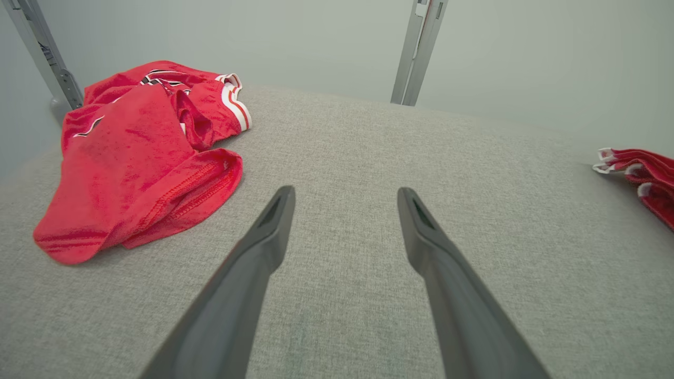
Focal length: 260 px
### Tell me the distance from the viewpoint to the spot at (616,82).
Approximately 65.8 cm

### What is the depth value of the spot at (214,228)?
Approximately 19.3 cm

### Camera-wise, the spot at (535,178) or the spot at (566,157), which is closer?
The spot at (535,178)

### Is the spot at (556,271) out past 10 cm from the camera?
Yes

